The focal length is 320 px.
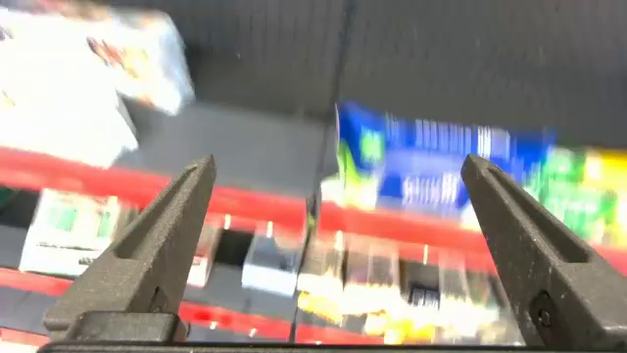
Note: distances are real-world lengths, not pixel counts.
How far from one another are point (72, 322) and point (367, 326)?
0.682m

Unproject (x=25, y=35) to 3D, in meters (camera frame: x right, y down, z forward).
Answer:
(-0.338, -0.168, 0.387)

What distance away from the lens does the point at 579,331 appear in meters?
0.070

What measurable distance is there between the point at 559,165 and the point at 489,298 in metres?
0.401

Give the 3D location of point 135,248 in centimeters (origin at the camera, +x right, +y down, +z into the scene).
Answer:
(-4.7, 1.9, 8.7)

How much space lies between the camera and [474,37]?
508 mm

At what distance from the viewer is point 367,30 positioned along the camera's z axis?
1.720 ft

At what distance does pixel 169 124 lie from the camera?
432mm

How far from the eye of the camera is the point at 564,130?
0.505 metres

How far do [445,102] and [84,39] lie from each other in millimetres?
507

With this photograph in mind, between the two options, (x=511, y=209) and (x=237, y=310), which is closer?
(x=511, y=209)

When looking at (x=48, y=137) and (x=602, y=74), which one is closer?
(x=48, y=137)

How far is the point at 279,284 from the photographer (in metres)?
0.693

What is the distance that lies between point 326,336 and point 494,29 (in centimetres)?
63.2

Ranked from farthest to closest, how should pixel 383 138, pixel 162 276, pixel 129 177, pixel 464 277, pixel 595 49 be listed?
pixel 464 277
pixel 595 49
pixel 129 177
pixel 383 138
pixel 162 276

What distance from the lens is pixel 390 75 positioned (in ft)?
1.850

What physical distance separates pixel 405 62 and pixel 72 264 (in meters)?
0.771

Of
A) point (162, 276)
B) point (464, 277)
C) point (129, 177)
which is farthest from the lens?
point (464, 277)

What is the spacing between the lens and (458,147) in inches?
11.11

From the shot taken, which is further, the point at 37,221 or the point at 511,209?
the point at 37,221

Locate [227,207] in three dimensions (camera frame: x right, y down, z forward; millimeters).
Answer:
(-95, 35, 370)

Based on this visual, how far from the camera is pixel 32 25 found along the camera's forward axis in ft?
1.264

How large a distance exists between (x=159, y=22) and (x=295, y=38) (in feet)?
0.734
